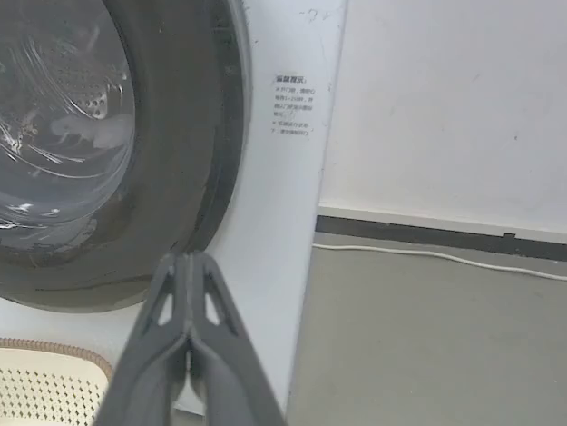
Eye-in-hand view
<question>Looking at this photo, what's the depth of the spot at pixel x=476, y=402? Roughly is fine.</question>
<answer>71 centimeters</answer>
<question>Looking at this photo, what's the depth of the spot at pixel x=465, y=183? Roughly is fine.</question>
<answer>96 centimeters</answer>
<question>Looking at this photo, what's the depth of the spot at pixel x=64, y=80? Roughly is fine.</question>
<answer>40 centimeters</answer>
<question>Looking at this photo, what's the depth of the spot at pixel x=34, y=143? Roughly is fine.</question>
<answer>44 centimeters</answer>
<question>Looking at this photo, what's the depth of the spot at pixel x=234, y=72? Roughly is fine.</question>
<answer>30 centimeters</answer>
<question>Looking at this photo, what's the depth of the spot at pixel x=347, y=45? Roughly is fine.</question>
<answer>85 centimeters</answer>
